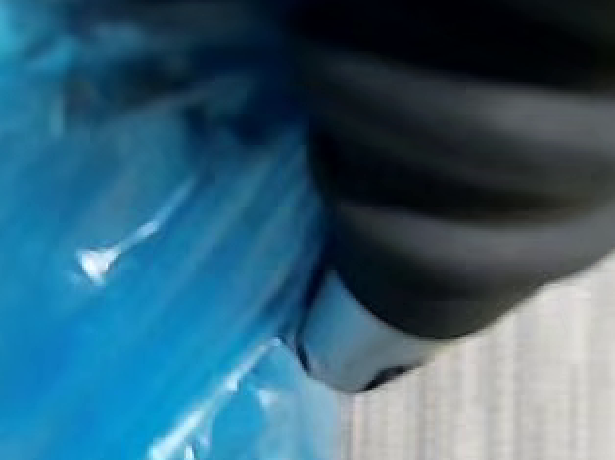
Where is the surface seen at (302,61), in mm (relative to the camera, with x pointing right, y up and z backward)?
(-1, 20, -75)

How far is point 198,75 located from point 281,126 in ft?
0.071

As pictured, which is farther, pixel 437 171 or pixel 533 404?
pixel 533 404

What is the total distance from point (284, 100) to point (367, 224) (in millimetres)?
53

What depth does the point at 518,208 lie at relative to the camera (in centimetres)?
6.6

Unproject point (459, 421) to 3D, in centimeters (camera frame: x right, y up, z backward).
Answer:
(18.7, -23.9, -73.6)

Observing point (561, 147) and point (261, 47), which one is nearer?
point (561, 147)

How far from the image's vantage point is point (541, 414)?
2.658ft

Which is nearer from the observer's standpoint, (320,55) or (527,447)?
(320,55)

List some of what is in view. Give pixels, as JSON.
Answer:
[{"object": "bag", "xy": [100, 421]}]

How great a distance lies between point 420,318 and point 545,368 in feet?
2.694

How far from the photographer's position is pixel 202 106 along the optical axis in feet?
0.447

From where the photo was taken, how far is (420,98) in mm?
64

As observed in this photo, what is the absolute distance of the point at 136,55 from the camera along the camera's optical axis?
14.0 centimetres

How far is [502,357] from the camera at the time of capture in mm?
791

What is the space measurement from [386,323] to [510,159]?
40mm

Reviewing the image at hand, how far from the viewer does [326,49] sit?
0.072m

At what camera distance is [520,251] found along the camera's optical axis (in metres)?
0.071
